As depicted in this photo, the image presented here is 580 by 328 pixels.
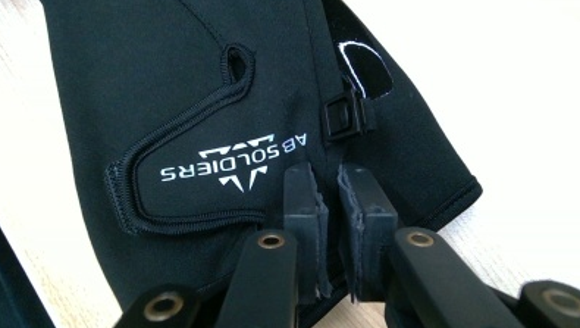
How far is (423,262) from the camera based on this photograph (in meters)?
0.06

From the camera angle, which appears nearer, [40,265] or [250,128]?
[250,128]

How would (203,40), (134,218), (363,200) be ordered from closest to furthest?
(363,200), (134,218), (203,40)

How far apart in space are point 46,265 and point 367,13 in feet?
0.53

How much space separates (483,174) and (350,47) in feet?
0.22

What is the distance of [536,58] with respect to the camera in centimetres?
11.7

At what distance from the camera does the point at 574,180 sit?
10.9 centimetres

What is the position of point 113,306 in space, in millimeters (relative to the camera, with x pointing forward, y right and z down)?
(117, -64, 52)

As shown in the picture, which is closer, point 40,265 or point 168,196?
point 168,196

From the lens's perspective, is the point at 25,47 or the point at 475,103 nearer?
the point at 475,103

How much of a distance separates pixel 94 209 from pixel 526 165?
15.3 centimetres

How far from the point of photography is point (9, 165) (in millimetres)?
140

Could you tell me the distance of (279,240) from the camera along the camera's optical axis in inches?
2.70

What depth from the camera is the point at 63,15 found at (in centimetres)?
13.1

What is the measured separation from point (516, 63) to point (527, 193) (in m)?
0.05

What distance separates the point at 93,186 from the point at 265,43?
0.258ft

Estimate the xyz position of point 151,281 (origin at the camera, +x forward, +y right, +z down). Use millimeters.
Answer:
(102, -44, 38)

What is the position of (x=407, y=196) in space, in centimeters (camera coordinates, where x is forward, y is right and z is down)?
(9.4, 3.5, 1.0)

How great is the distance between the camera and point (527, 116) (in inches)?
4.51

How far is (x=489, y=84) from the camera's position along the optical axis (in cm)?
11.8

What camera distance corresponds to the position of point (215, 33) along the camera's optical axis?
0.399ft

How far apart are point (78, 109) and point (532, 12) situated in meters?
0.18

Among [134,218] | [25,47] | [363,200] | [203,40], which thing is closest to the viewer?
[363,200]
